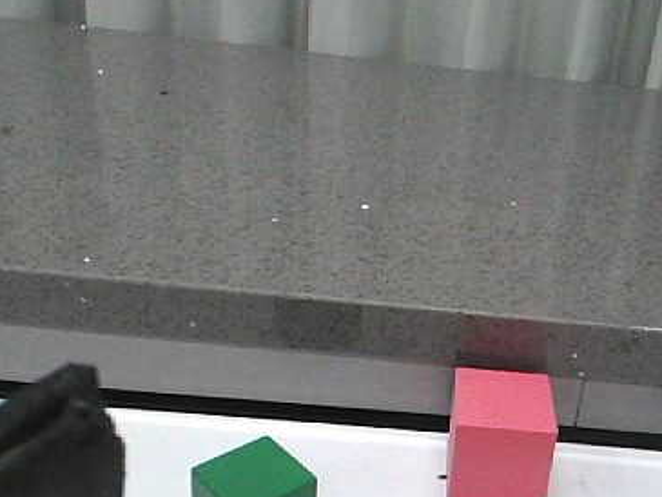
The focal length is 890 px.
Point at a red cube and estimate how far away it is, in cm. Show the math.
Pixel: (503, 428)
Endpoints: (451, 436), (554, 445)
Size in pixels = √((554 - 451)² + (445 - 436)²) = 103 px
Actual size ≈ 6.0 cm
Distance from the camera = focal length × actual size / size in pixels = 890 × 6.0 / 103 = 51.8 cm
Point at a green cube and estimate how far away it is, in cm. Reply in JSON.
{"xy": [253, 496], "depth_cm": 45.7}
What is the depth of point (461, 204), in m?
0.716
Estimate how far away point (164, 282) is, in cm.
55.4
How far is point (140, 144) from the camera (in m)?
0.762
